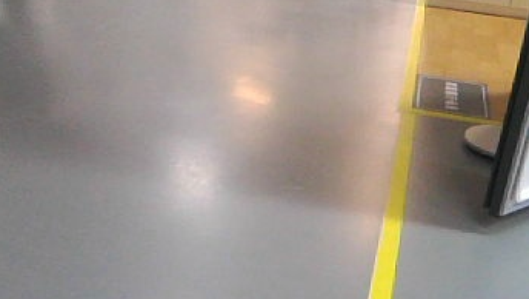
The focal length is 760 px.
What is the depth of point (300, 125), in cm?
262.9
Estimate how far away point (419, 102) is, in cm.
295.4
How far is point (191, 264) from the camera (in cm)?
180.0
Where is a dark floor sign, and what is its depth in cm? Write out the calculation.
Location: (440, 94)
Edge pixels: (417, 91), (486, 101)
Span in pixels = √((486 - 417)² + (101 - 91)²) = 70 px
Actual span ≈ 27.4 cm
Distance = focal length · actual span / span in pixels = 760 · 27.4 / 70 = 297.5 cm
